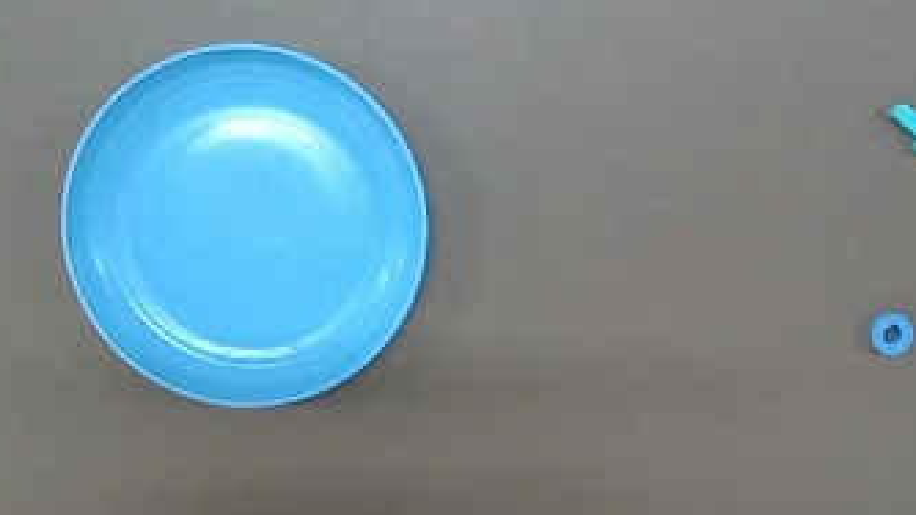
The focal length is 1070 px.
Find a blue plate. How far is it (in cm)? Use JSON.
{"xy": [243, 191], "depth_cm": 59.3}
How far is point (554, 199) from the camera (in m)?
0.604
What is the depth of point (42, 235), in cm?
60.0
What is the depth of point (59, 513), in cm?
62.6
